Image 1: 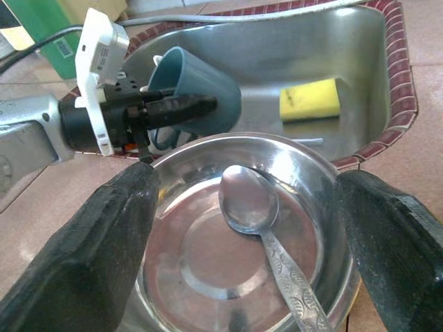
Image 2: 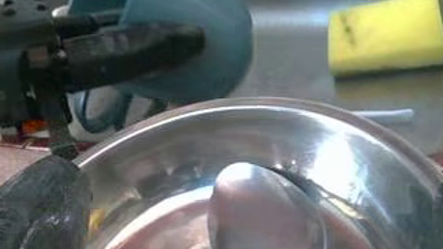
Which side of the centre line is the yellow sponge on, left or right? Right
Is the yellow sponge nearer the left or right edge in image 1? Right
